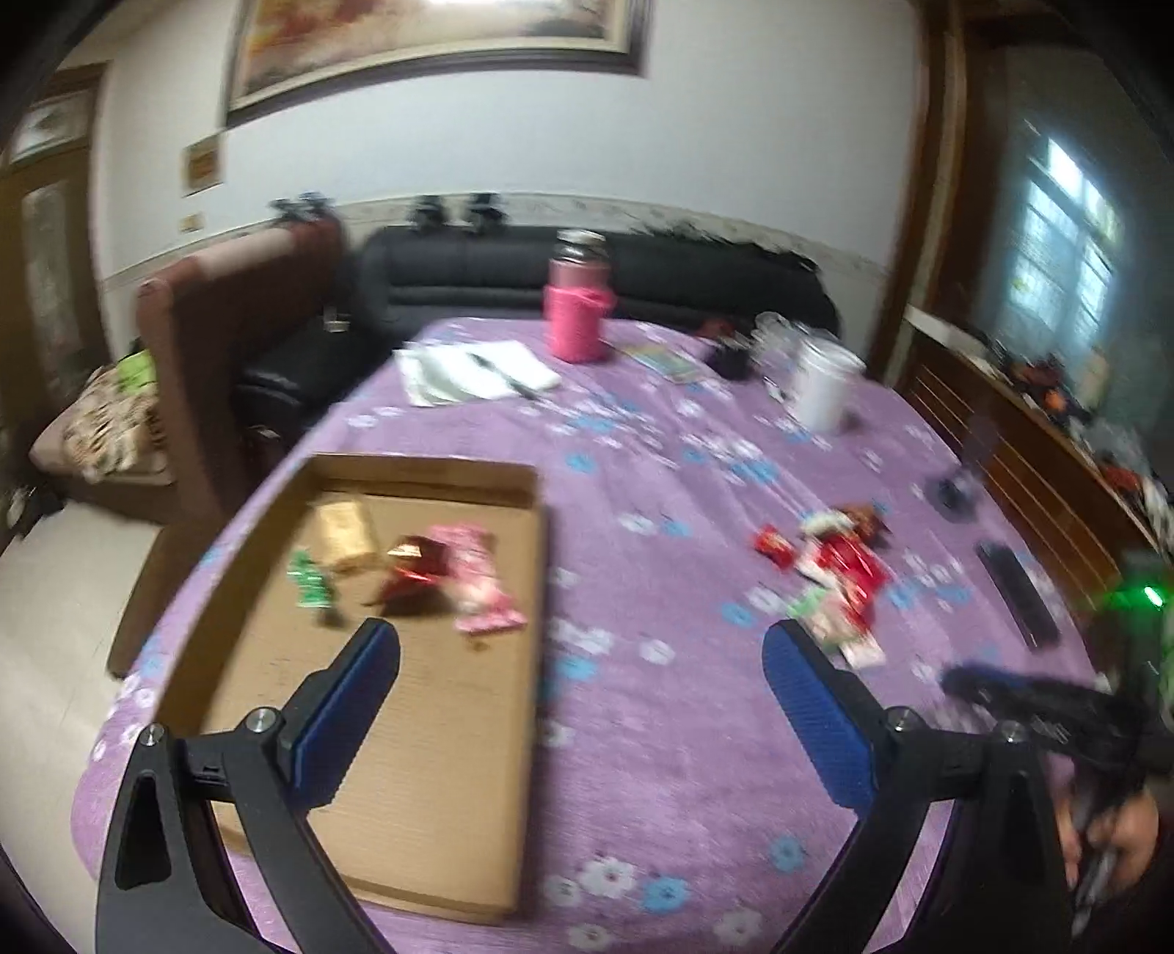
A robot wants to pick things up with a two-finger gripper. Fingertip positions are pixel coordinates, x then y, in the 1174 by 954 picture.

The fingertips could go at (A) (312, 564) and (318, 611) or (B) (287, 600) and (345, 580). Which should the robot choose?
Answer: B

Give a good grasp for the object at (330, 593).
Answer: [[286, 595], [341, 571]]

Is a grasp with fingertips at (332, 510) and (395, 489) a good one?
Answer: No

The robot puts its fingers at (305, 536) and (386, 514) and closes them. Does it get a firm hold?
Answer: Yes

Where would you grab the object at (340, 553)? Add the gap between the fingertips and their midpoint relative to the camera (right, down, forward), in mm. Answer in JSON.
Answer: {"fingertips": [[313, 547], [382, 525]], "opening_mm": 58, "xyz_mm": [-176, 32, 306]}

